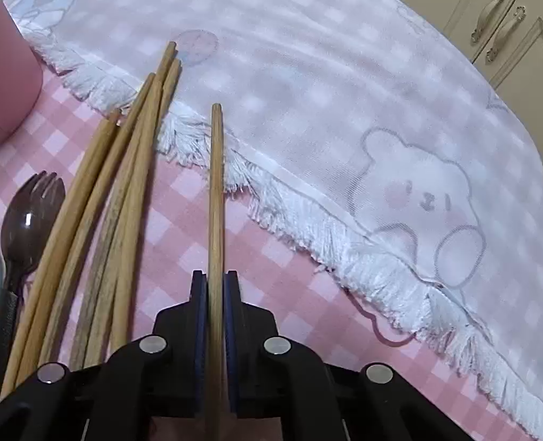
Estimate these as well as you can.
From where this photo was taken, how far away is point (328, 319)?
The depth is 5.1in.
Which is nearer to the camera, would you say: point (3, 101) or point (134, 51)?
Point (3, 101), I think.
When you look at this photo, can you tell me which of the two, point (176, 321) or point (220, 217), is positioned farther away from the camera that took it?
Point (220, 217), I'd say.
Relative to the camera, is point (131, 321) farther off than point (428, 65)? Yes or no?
no
